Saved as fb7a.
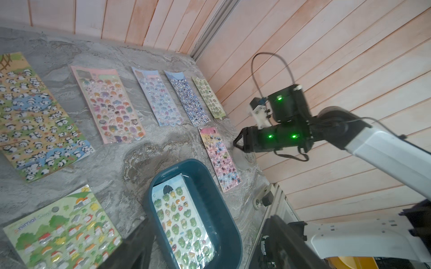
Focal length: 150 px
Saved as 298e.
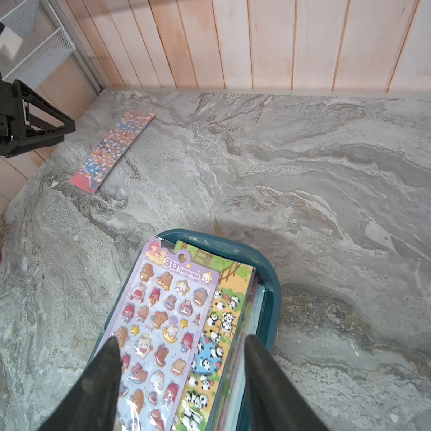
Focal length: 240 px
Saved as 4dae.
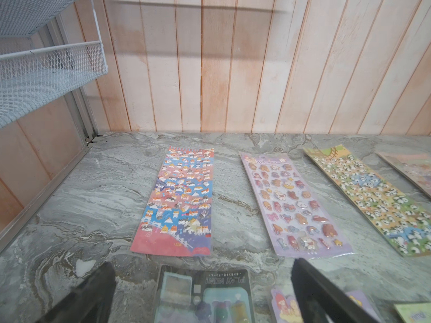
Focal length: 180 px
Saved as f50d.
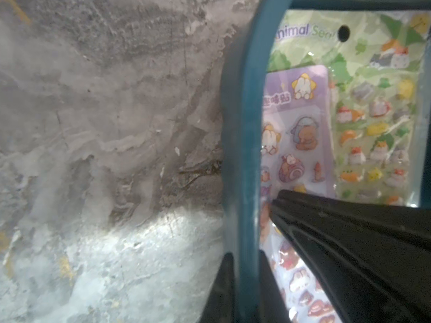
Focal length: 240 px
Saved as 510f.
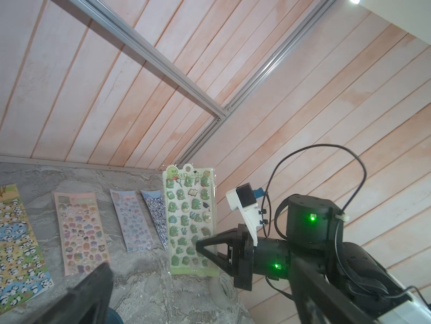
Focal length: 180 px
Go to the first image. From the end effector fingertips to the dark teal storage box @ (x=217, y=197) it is 0.295 m.
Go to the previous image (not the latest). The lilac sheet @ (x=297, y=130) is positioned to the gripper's right.
